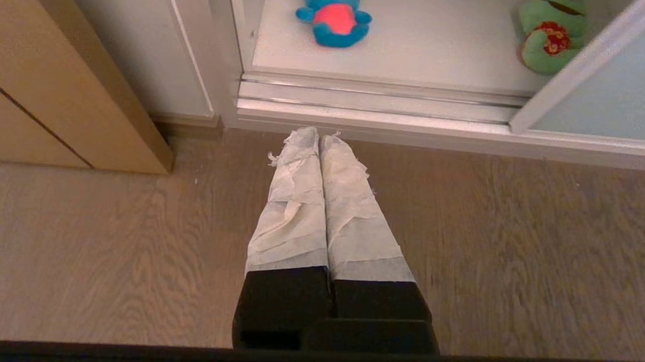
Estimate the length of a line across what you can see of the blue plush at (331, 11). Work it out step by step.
True size ≈ 12.5 cm
Edge pixels: (300, 19), (358, 6)
Size in the image = sqrt((358 - 300)^2 + (19 - 6)^2) = 59 px
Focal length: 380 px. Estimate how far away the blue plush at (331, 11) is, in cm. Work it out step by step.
Distance from the camera = focal length * true size / size in the image = 380 * 12.5 / 59 = 80.5 cm
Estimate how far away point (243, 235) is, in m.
0.728
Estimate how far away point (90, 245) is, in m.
0.726
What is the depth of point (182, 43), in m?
0.580
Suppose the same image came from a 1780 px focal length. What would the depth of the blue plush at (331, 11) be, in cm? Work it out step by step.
Distance from the camera = focal length * true size / size in the image = 1780 * 12.5 / 59 = 377.1 cm
